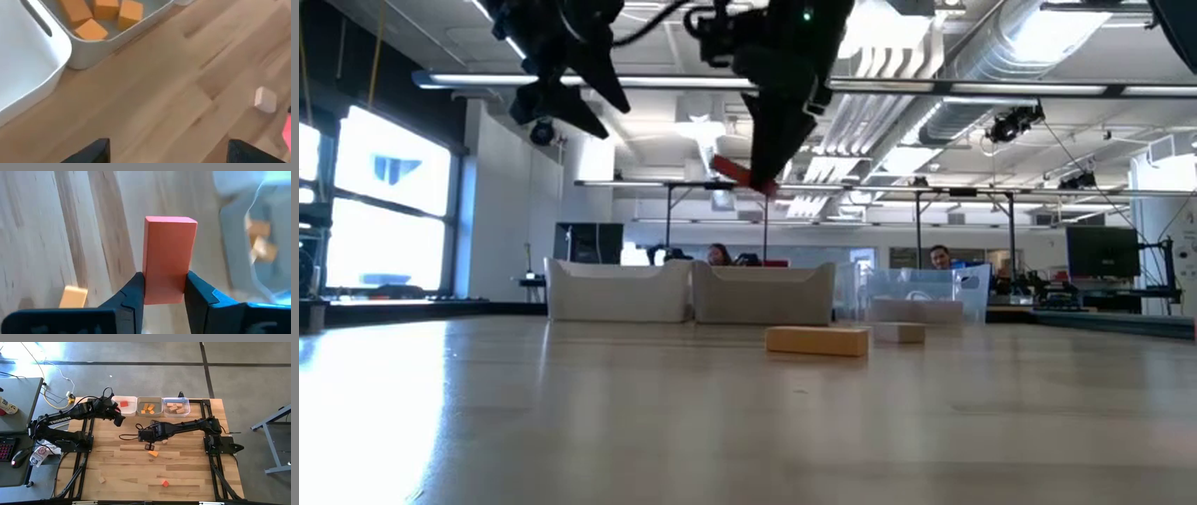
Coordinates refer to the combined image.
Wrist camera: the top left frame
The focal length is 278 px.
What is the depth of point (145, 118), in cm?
35.0
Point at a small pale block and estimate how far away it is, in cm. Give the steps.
Position in the image: (265, 98)
Edges: (264, 112), (267, 88)
Size in the image = sqrt((267 - 264)^2 + (112 - 88)^2) = 24 px
Real size ≈ 3.7 cm
Distance = focal length * real size / size in the image = 278 * 3.7 / 24 = 42.9 cm
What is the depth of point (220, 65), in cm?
42.1
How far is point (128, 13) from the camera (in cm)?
36.2
